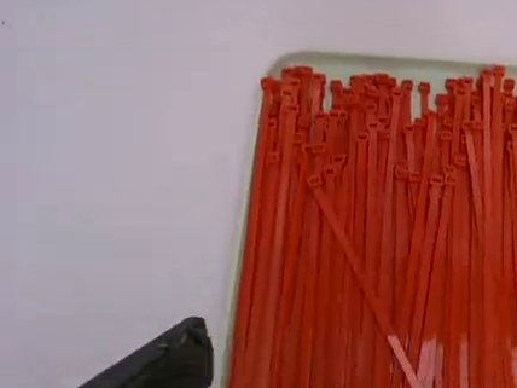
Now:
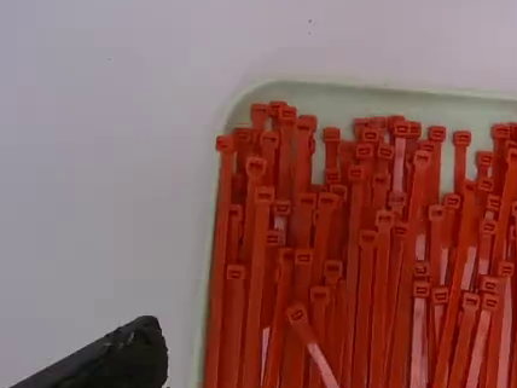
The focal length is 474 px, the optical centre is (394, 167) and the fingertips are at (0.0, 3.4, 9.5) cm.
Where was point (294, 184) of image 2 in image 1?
[311, 109]
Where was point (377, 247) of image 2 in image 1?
[368, 142]
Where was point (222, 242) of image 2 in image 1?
[263, 141]
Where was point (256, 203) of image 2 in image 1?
[287, 114]
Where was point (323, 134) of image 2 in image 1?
[330, 85]
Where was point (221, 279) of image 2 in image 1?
[262, 162]
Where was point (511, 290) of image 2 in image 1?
[466, 175]
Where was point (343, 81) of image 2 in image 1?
[343, 52]
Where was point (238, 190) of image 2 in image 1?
[274, 112]
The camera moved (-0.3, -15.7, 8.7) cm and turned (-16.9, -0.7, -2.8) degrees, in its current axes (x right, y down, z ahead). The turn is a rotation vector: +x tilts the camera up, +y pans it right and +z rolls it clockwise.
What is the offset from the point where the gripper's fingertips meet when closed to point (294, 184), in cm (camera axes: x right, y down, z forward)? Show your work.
In image 1: (311, 109)
Lens distortion: small
Corrected for the turn = (311, 109) rotated by (16.9, 0.7, 2.8) degrees = (317, -47)
Disparity in y = -47 - 184 = -231 px
Pixels from centre = -47 - 167 = -214 px
Depth = (focal length × move down - pixels from centre × move ahead) / disparity = (474 × (-15.7) - (-214) × 8.7) / (-231) = (-7441.8 - (-1861.8)) / (-231) = -5580 / (-231) = 24.2 cm
Right of the camera = (x - centre x) × depth / focal length = (294 - 394) × 24.2 / 474 = -5.1 cm
Down from the camera = (y - centre y) × depth / focal length = (184 - 167) × 24.2 / 474 = 0.9 cm
Offset = (right, down, depth) - fingertips = (-5.1, 0.9, 24.2) - (0.0, 3.4, 9.5) = (-5.1, -2.5, 14.7) cm
Between the fingers? no
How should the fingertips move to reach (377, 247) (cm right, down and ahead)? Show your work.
In image 1: (368, 142)
Lens distortion: small
Corrected for the turn = (368, 142) rotated by (16.9, 0.7, 2.8) degrees = (377, -6)
Disparity in y = -6 - 247 = -253 px
Pixels from centre = -6 - 167 = -173 px
Depth = (focal length × move down - pixels from centre × move ahead) / disparity = (474 × (-15.7) - (-173) × 8.7) / (-253) = (-7441.8 - (-1505.1)) / (-253) = -5936.7 / (-253) = 23.5 cm
Right of the camera = (x - centre x) × depth / focal length = (377 - 394) × 23.5 / 474 = -0.8 cm
Down from the camera = (y - centre y) × depth / focal length = (247 - 167) × 23.5 / 474 = 4.0 cm
Offset = (right, down, depth) - fingertips = (-0.8, 4.0, 23.5) - (0.0, 3.4, 9.5) = (-0.8, 0.6, 14.0) cm
Between the fingers? no
